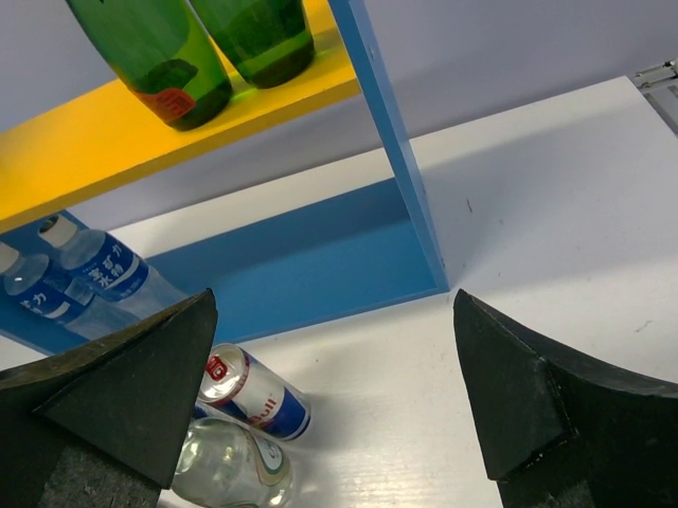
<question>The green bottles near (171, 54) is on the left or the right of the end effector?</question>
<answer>Left</answer>
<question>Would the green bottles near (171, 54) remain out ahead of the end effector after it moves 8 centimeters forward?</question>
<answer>Yes</answer>
